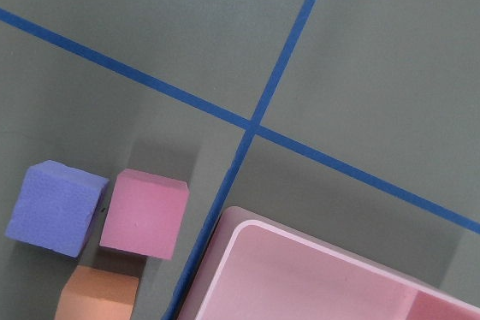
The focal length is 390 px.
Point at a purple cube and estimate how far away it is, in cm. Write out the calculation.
Position in the image: (59, 197)
Endpoints: (20, 195), (91, 219)
Size in pixels = sqrt((91 - 20)^2 + (219 - 195)^2) = 75 px
Physical size ≈ 5.8 cm
Depth = focal length * physical size / size in pixels = 390 * 5.8 / 75 = 30.2 cm
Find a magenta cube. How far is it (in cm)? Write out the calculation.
Position in the image: (147, 208)
Endpoints: (110, 206), (181, 223)
Size in pixels = sqrt((181 - 110)^2 + (223 - 206)^2) = 73 px
Physical size ≈ 5.9 cm
Depth = focal length * physical size / size in pixels = 390 * 5.9 / 73 = 31.5 cm
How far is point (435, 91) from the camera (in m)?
0.398
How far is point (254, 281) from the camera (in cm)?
39.0
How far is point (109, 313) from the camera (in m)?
0.323
